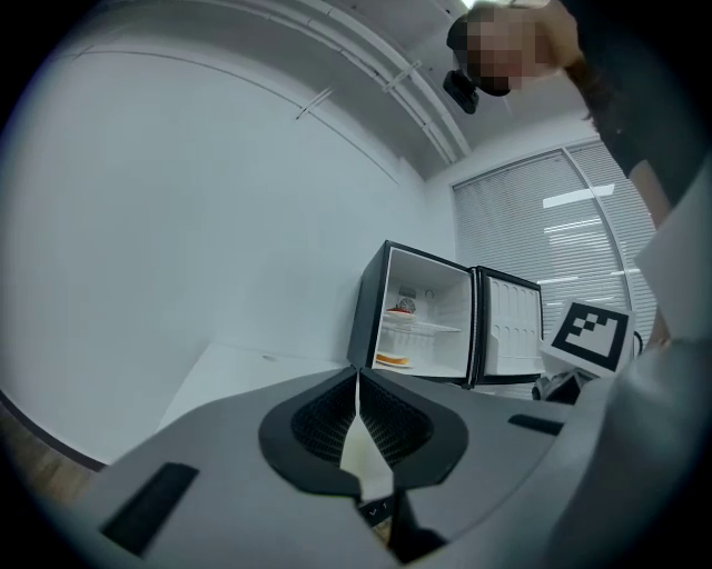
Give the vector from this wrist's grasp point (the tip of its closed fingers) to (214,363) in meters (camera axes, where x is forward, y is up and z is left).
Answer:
(0.227, -0.149, 0.375)

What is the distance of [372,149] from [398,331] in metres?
1.425

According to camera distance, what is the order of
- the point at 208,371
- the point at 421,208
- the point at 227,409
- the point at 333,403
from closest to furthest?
the point at 227,409, the point at 333,403, the point at 208,371, the point at 421,208

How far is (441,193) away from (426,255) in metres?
1.298

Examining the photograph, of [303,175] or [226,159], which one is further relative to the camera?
[303,175]

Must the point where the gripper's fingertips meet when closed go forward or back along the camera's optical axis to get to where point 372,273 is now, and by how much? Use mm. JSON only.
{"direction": "forward", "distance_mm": 559}

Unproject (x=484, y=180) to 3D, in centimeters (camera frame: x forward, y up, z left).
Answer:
(114.0, 94.8, -115.1)

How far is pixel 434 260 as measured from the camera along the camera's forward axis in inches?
23.94

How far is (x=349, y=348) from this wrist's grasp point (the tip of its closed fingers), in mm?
682

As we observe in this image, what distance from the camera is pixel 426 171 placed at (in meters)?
1.669

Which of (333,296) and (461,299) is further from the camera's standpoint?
(333,296)

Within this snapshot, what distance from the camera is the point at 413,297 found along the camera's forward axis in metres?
0.789

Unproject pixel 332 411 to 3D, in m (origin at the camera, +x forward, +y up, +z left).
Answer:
(0.079, -0.069, 0.013)

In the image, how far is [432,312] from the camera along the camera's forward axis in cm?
78.9

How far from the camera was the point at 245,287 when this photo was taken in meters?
0.573

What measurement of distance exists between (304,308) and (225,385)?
445 mm

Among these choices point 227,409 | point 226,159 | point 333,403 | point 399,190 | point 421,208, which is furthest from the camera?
point 421,208

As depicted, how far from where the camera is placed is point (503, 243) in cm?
96.7

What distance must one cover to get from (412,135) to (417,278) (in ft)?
6.512

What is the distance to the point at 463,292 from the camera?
25.45 inches

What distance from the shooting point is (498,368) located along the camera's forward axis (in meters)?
0.439

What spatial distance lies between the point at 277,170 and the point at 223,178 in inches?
10.35

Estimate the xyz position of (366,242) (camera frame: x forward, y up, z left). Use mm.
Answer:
(964, 254, -63)

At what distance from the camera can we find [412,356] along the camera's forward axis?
715 millimetres

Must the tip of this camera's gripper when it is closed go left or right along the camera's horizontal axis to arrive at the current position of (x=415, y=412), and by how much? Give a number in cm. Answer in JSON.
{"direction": "right", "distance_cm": 1.7}

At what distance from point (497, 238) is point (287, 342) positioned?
4.911ft

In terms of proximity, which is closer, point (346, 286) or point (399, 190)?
point (346, 286)
